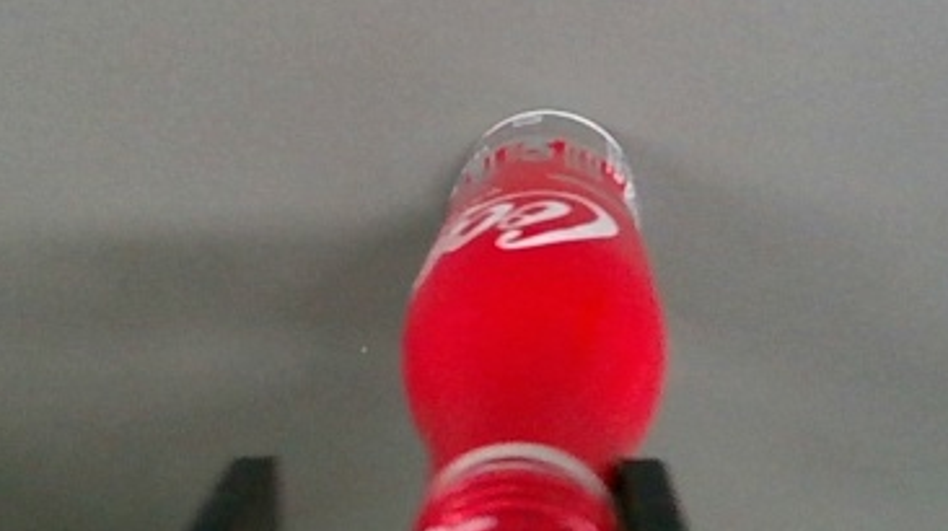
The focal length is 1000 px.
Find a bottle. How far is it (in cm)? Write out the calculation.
Position in the image: (537, 330)
Opposite edges: (413, 413), (651, 413)
Span in the image = 651 − 413 = 238 px
Real span ≈ 3.8 cm
Depth = focal length × real span / span in the image = 1000 × 3.8 / 238 = 16.0 cm
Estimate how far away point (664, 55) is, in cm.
28.8
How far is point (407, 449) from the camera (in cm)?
32.1
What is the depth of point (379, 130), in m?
0.295
